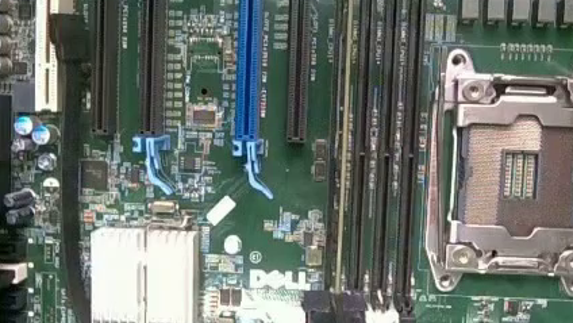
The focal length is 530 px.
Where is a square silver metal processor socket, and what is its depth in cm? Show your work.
Position in the image: (518, 207)
Edge pixels: (515, 273), (523, 76)
Span in pixels = √((523 − 515)² + (273 − 76)²) = 197 px
Real span ≈ 8.4 cm
Depth = focal length × real span ÷ span in pixels = 530 × 8.4 ÷ 197 = 22.6 cm
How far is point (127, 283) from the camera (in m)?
0.226
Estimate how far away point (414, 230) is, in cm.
23.0
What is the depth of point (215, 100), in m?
0.230
